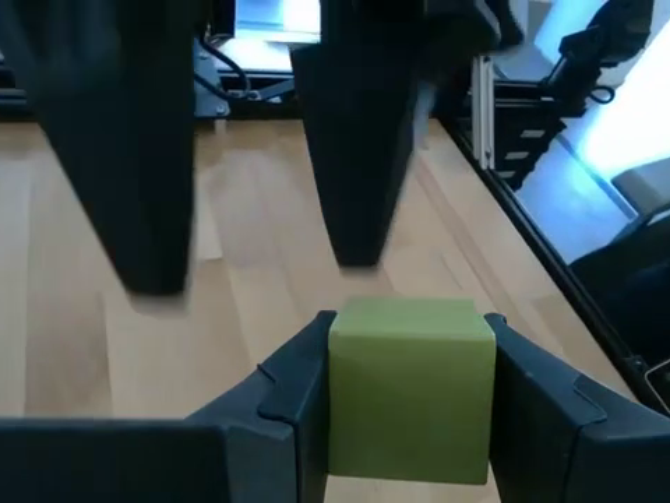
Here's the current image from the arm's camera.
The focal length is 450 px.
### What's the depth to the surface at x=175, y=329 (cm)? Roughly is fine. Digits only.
36

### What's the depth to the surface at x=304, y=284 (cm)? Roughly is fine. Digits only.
41

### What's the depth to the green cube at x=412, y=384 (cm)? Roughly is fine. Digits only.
9

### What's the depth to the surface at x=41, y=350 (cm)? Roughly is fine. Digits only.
33

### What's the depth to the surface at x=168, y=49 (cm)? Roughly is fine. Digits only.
7

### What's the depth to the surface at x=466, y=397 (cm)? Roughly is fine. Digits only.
9

